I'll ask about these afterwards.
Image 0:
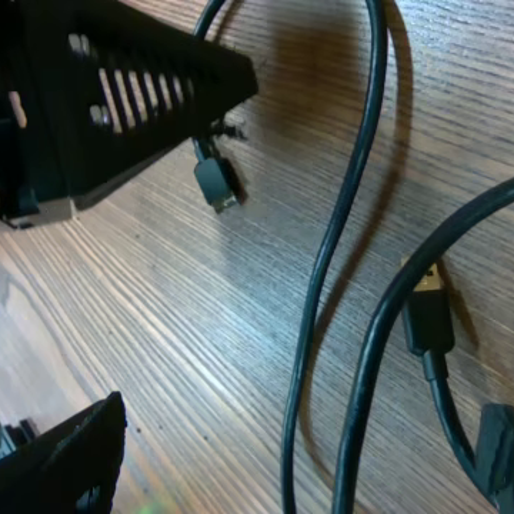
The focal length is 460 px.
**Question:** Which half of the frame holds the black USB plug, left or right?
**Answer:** right

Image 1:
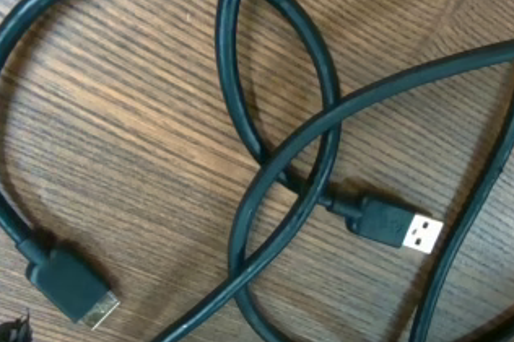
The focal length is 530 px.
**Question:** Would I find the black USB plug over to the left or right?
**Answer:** left

